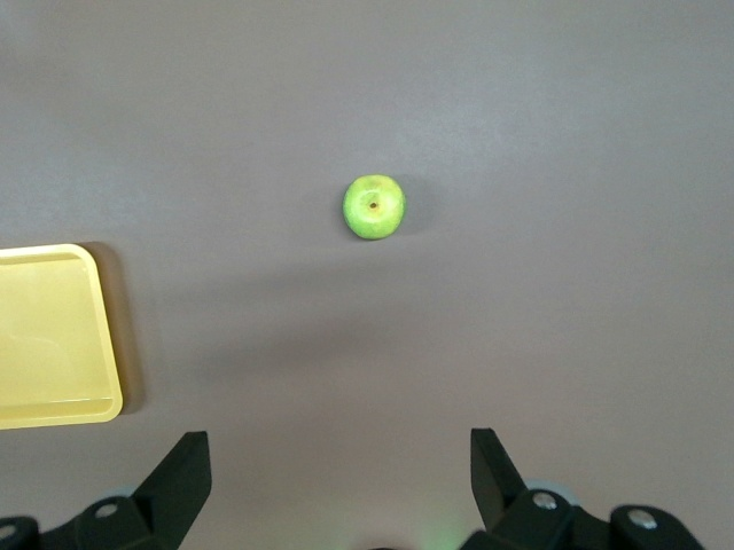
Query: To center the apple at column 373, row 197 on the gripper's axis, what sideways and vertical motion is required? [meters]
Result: Right: 0.019 meters / up: 0.111 meters
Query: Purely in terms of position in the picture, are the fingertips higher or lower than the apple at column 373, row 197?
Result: Lower
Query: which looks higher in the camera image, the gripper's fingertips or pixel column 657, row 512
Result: The gripper's fingertips
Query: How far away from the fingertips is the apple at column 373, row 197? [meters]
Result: Roughly 0.400 meters
